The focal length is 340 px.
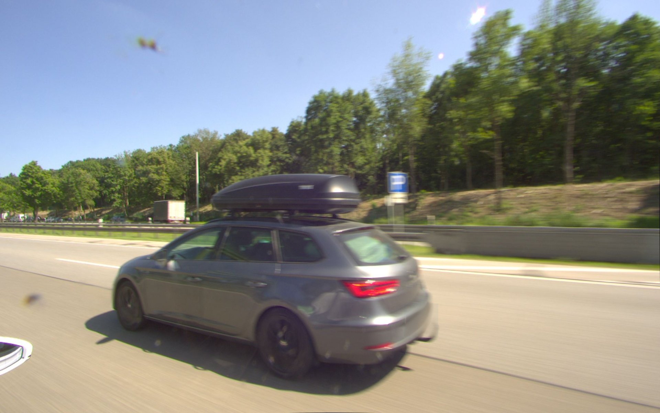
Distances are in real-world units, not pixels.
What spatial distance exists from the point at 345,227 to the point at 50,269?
9934 mm

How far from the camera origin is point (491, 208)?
92.1 feet

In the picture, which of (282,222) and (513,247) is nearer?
(282,222)

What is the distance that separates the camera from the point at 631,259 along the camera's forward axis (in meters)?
9.40

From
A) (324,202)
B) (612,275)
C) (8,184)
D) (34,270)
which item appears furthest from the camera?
(8,184)

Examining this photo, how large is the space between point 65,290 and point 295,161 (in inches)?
1922

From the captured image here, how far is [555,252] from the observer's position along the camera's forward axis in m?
10.3

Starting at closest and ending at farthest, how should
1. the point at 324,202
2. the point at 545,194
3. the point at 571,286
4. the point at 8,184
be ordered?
the point at 324,202 → the point at 571,286 → the point at 545,194 → the point at 8,184

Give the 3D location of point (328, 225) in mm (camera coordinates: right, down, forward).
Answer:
(-19, 114, 3075)

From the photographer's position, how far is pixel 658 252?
9120mm

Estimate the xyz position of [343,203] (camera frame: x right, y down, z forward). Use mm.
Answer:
(118, -79, 3128)

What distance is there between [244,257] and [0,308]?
4.86 meters

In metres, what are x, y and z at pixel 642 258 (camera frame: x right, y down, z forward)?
(8.57, 1.21, 9.26)

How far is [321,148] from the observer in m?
44.7

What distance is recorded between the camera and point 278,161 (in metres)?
54.1

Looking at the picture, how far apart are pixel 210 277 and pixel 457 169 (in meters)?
45.4

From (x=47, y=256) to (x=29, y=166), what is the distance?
60561 millimetres

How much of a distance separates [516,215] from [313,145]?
26524mm

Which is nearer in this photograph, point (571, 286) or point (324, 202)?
point (324, 202)

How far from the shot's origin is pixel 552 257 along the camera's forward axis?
33.9ft

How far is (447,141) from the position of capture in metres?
35.3

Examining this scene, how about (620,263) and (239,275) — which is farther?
(620,263)

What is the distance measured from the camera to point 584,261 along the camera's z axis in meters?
10.4
